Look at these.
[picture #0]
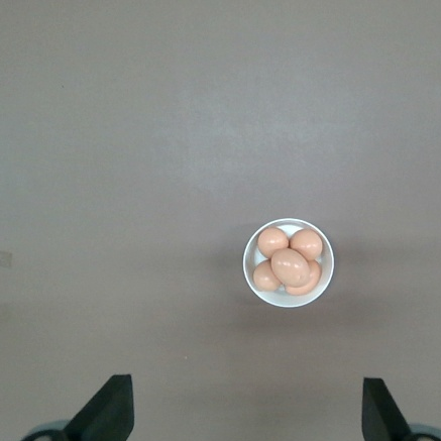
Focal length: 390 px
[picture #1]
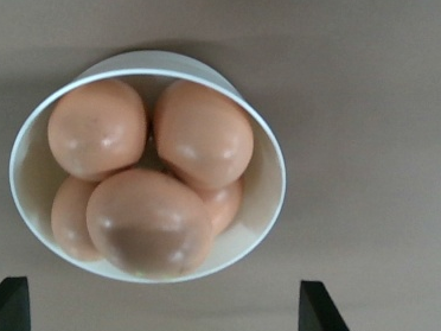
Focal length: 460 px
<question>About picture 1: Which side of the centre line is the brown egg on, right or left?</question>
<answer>left</answer>
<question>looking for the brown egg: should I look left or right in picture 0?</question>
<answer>right</answer>
